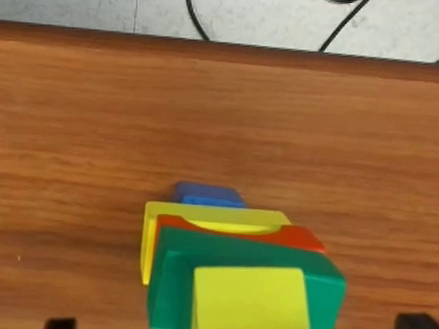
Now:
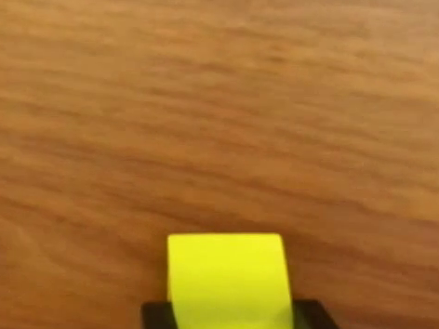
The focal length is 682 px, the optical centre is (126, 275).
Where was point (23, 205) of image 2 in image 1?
out of view
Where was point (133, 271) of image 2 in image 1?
out of view
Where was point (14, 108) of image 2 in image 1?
out of view
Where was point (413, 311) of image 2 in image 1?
out of view
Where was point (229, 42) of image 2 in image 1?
out of view
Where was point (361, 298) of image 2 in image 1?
out of view
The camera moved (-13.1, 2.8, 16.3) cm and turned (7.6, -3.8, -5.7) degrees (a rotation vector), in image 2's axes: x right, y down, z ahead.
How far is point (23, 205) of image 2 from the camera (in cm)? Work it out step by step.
In image 1: out of view, so can't triangulate
Depth ≈ 17.7 cm
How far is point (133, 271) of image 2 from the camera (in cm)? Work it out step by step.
In image 1: out of view, so can't triangulate
Depth ≈ 17.8 cm
